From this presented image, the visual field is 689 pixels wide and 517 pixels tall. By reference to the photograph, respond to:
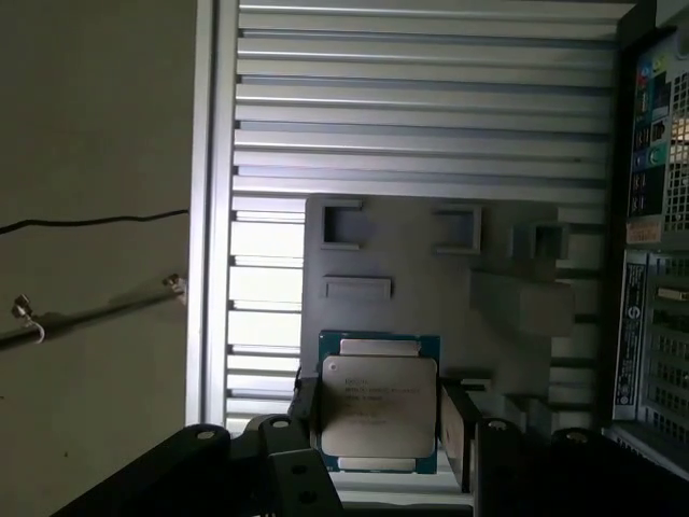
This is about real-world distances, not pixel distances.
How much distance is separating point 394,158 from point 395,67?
0.079 m

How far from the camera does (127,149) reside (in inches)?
47.32

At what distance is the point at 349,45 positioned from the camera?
14.48 inches

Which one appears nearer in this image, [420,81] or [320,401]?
[320,401]

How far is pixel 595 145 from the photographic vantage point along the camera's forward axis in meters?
0.366

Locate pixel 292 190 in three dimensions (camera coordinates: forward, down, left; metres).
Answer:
(0.373, -0.064, 0.046)

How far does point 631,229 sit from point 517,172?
0.331ft

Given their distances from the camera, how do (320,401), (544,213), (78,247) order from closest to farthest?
1. (320,401)
2. (544,213)
3. (78,247)

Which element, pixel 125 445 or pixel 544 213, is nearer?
pixel 544 213

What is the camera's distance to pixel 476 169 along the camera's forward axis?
0.369m

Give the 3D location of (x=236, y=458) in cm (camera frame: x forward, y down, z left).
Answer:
(10.5, 4.8, 2.7)

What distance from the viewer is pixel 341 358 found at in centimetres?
15.7

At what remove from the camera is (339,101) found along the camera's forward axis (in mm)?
370

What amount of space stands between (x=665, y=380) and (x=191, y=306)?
1.281 feet

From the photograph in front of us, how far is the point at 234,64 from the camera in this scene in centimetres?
37.1

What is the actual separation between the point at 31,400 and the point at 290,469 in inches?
59.01

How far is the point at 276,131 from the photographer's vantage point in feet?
1.220

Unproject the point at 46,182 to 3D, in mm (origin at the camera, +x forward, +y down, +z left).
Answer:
(1203, -231, 853)

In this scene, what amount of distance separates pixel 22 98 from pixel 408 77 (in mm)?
1317

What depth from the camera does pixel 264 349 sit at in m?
0.379

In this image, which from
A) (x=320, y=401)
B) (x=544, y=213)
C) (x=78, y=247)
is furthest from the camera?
(x=78, y=247)

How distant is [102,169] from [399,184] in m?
1.132

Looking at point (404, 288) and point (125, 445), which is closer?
point (404, 288)
